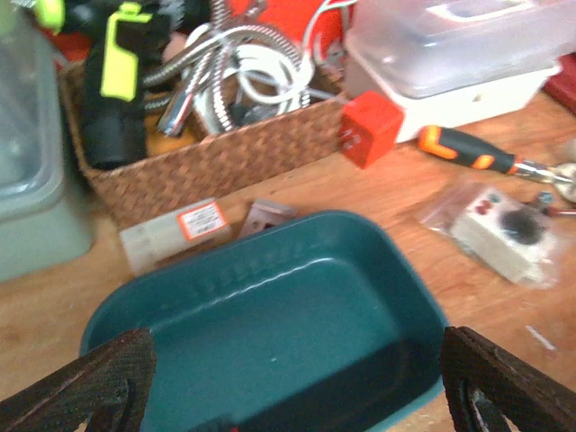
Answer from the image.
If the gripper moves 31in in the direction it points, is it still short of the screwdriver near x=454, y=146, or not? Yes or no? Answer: No
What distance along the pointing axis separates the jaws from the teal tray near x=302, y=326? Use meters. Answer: Around 0.168m
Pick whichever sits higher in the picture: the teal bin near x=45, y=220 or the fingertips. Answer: The teal bin near x=45, y=220
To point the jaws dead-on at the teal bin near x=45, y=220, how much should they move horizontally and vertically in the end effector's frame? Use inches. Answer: 7.6in to the left; 1.7in down
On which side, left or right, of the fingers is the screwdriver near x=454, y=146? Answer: Right
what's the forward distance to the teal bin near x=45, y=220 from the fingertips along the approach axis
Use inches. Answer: Around 6.6in
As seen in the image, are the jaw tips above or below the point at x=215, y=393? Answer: Above
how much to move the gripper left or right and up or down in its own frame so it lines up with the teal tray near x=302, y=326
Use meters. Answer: 0.005m to the right; 0.147m down
